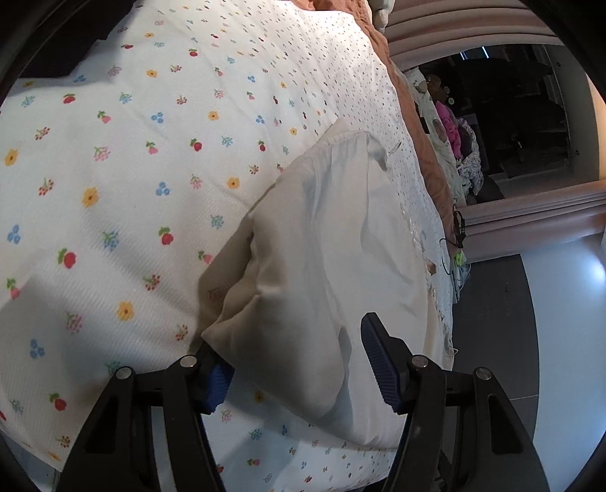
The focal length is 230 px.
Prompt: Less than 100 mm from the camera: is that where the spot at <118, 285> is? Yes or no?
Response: yes

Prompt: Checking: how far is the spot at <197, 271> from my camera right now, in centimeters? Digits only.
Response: 9

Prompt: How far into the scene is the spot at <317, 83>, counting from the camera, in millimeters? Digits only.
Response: 241

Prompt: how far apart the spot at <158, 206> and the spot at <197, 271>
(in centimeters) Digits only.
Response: 3

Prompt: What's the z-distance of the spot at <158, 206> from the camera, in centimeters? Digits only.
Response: 8

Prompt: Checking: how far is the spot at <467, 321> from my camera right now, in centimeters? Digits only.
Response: 152

